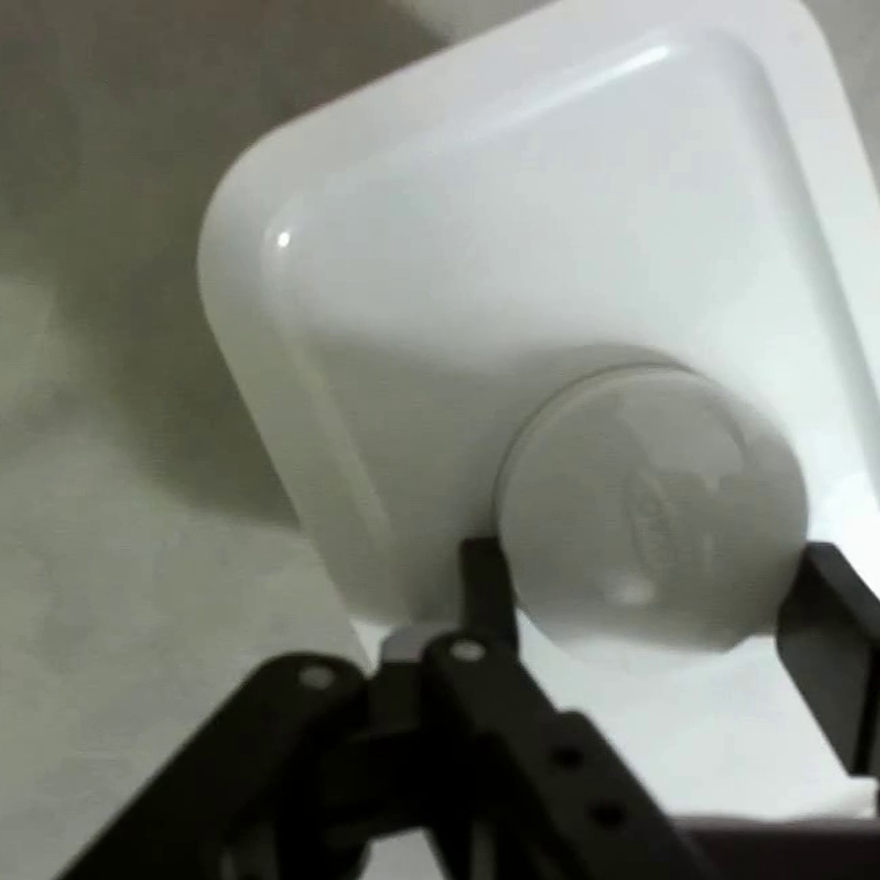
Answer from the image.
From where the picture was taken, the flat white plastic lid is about 15.3 cm away.
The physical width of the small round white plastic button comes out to 5.1 cm.
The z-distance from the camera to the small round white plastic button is 15.9 cm.
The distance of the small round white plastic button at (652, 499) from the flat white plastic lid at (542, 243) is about 4.4 cm.
